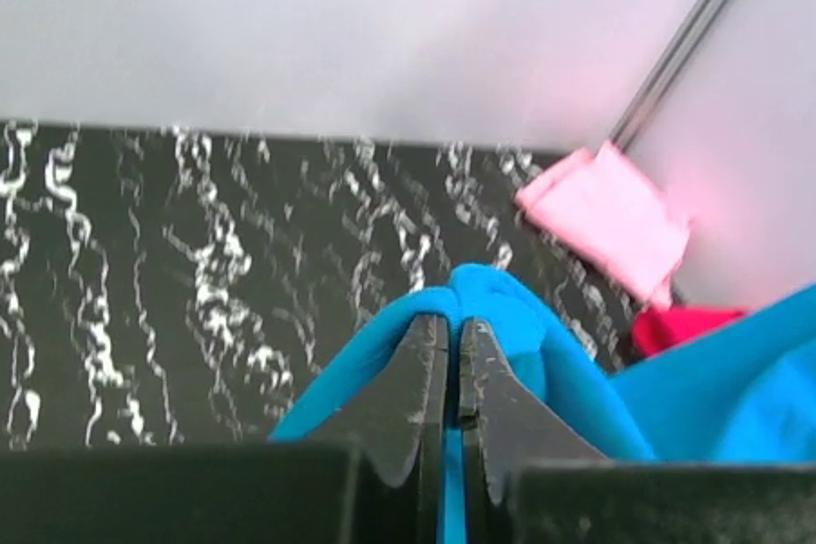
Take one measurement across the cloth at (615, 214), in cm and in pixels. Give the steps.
True size: about 22.0 cm
Edge pixels: (551, 168), (680, 261)
Size in pixels = sqrt((680 - 551)^2 + (261 - 168)^2) = 159 px
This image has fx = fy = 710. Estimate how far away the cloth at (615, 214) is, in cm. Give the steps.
Distance = focal length * true size / size in pixels = 710 * 22.0 / 159 = 98.2 cm
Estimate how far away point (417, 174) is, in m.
0.909
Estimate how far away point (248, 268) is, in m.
0.696
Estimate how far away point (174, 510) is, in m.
0.033
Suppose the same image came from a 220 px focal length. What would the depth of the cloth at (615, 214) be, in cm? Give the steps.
Distance = focal length * true size / size in pixels = 220 * 22.0 / 159 = 30.4 cm
